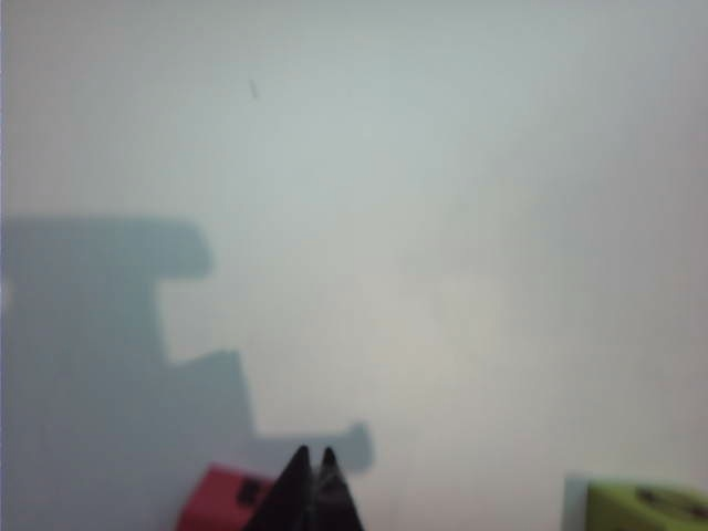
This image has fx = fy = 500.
Query: How far ahead of the fingertips, in the direction they point, is the green block seen at (617, 506) in cm?
Result: roughly 6.5 centimetres
Query: does the gripper need to shift left to line up with the green block seen at (617, 506)
Result: nope
Query: if the hand moves 2 centimetres straight ahead, does it still fall short of the red block seen at (227, 497)
Result: yep
Query: Is the red block seen at (227, 497) left or right of the robot hand?
Result: left
